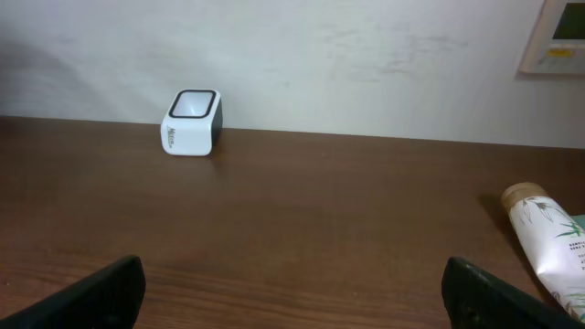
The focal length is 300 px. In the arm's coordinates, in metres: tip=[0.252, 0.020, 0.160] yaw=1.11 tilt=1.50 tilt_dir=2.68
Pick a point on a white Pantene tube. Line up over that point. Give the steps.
White Pantene tube: at (551, 234)
Spot straight below the gripper: below the picture
Offset right in the picture ≈ 0.276 m
Offset up in the picture ≈ 0.171 m
Picture right, in the arm's axes = (cos(yaw), sin(yaw)) = (cos(1.11), sin(1.11)) = (0.445, 0.896)
Picture up, in the arm's axes = (-sin(yaw), cos(yaw)) = (-0.896, 0.445)
Move = offset right × picture right + offset up × picture up = 0.276 × (0.445, 0.896) + 0.171 × (-0.896, 0.445) = (-0.030, 0.323) m
Goal = tip + move = (0.252, 0.020) + (-0.030, 0.323) = (0.222, 0.343) m
Distance to move = √((-0.030)² + 0.323²) = 0.324 m
Lined up to begin with (within 0.02 m)? 0.324 ≥ 0.02, so no
